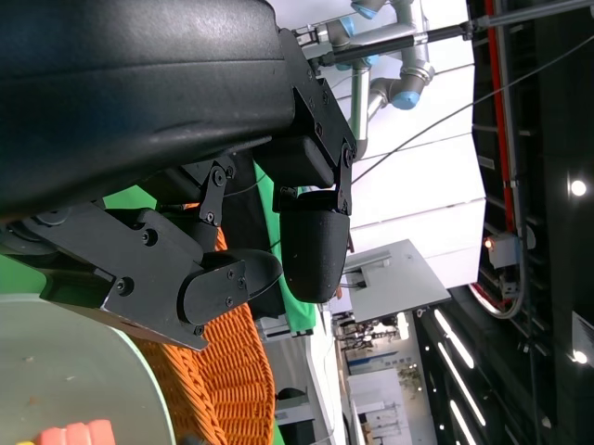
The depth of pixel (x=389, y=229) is 2.08m.
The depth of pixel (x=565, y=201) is 3.14m.
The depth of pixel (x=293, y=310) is 0.99m.
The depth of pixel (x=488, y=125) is 3.87m.
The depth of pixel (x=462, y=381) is 4.82m.
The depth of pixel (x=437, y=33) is 0.82m.
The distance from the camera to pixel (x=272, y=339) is 1.05m.
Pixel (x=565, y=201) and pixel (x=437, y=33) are 3.07m apart.
